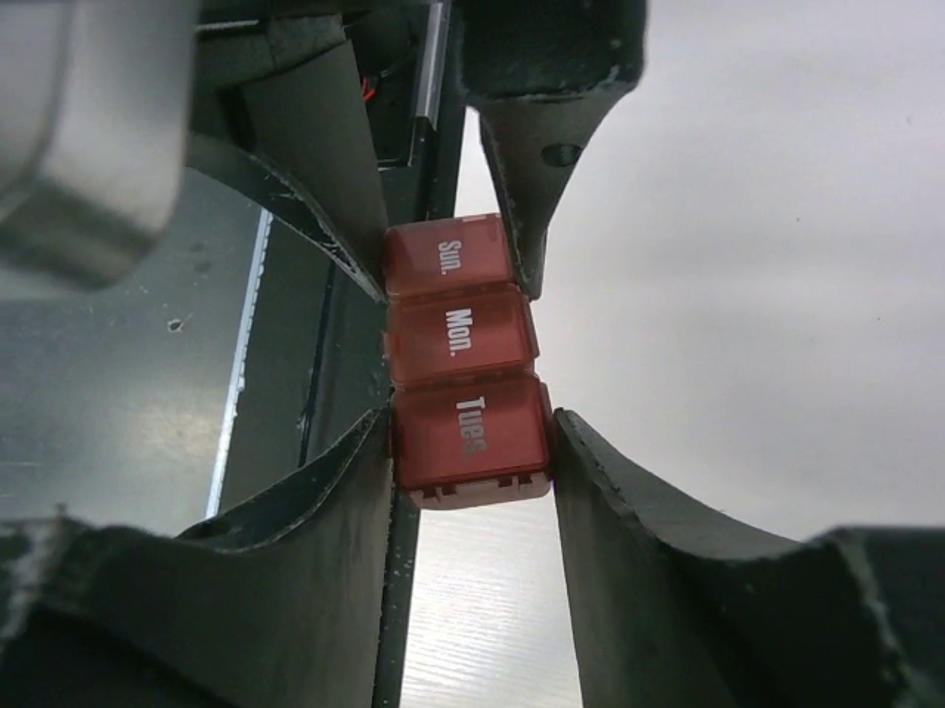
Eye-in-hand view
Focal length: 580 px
Q: How far should the hand move laterally to line up with the strip at pixel [461, 362]?
A: 0.4 cm left.
Q: Along the approach axis only, how far from the fingertips to the strip at pixel [461, 362]?
A: 1.5 cm.
